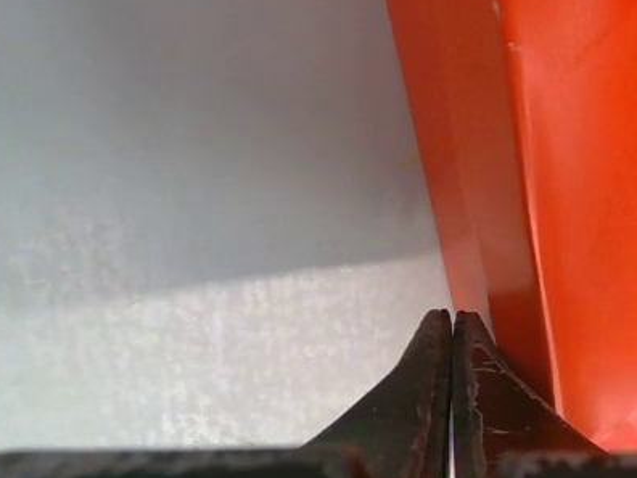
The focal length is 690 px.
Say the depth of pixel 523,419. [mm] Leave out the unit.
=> 84
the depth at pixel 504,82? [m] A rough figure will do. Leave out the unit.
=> 0.13
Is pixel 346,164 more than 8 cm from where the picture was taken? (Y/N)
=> Y
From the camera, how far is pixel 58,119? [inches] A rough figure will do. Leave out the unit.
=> 5
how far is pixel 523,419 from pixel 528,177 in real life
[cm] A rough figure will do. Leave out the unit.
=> 7
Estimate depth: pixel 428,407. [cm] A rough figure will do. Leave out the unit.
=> 9
